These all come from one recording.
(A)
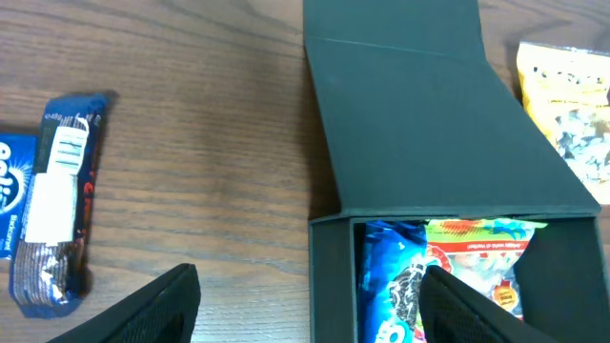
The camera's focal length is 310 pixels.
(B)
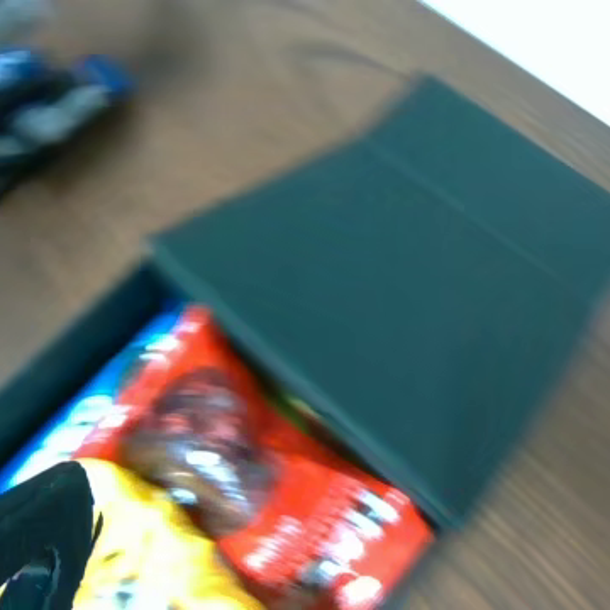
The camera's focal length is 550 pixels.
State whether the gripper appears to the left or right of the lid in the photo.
left
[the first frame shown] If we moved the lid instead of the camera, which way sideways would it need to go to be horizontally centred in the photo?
left
